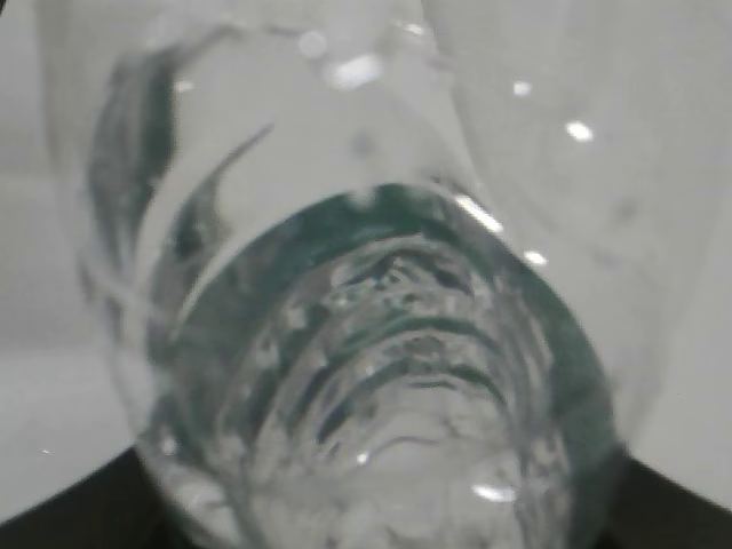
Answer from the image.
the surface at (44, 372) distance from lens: 24.4 centimeters.
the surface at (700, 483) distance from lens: 41.0 centimeters.
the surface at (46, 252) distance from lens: 26.4 centimeters.
